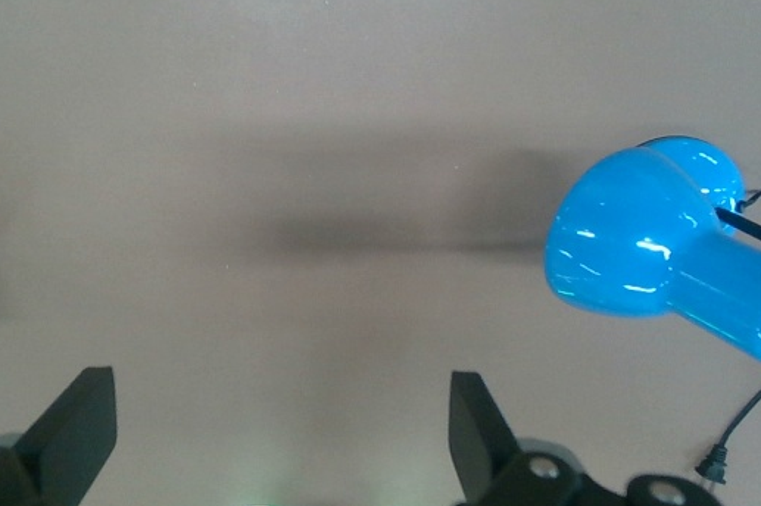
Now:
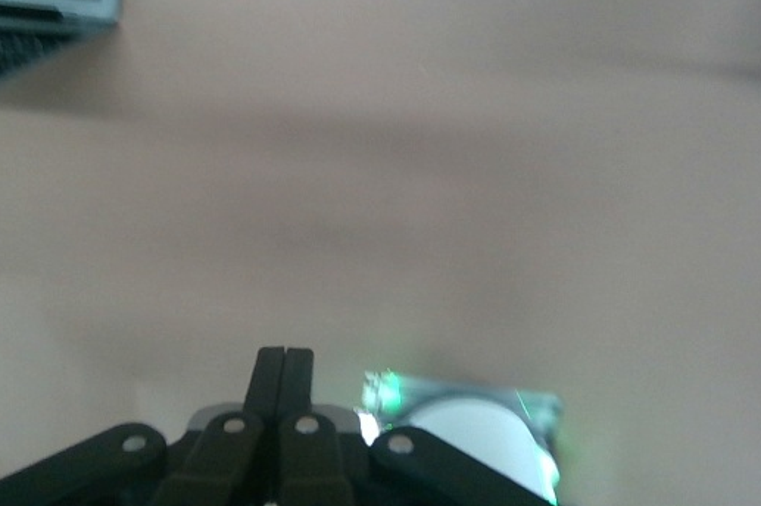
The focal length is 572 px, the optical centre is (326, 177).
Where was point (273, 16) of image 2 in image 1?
[107, 237]
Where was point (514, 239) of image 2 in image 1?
[329, 387]
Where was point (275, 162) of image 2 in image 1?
[127, 345]
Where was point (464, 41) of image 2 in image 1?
[256, 243]
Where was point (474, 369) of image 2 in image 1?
[321, 497]
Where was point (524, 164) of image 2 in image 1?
[323, 329]
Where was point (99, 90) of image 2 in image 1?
out of view
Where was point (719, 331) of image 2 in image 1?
hidden
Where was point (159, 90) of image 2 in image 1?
[27, 298]
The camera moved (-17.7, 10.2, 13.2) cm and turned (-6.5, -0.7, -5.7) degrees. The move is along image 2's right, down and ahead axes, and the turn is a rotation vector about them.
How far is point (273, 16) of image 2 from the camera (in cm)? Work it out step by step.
In image 1: (107, 237)
Lens distortion: small
Without the rotation = (107, 237) rotated by (6.5, 0.7, 5.7) degrees = (114, 150)
Shift in x = 114 - 273 = -159 px
Pixels from centre = 114 - 326 = -212 px
Depth = (focal length × move right - pixels from centre × move ahead) / shift = (572 × (-17.7) - (-212) × 13.2) / (-159) = (-10124.4 - (-2798.4)) / (-159) = -7326 / (-159) = 46.1 cm
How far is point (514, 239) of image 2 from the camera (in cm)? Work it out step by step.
In image 1: (329, 387)
Lens distortion: small
Without the rotation = (329, 387) rotated by (6.5, 0.7, 5.7) degrees = (319, 316)
Shift in x = 319 - 514 = -195 px
Pixels from centre = 319 - 326 = -7 px
Depth = (focal length × move right - pixels from centre × move ahead) / shift = (572 × (-17.7) - (-7) × 13.2) / (-195) = (-10124.4 - (-92.4)) / (-195) = -10032 / (-195) = 51.4 cm
